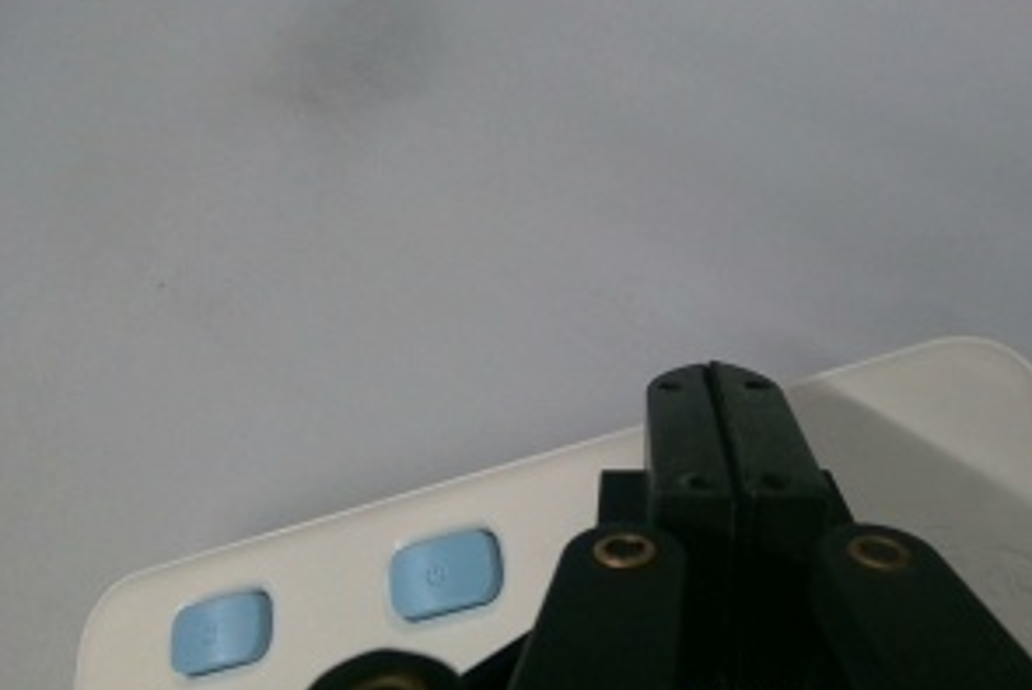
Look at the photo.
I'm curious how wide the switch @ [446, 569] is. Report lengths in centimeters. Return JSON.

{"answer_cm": 1.2}

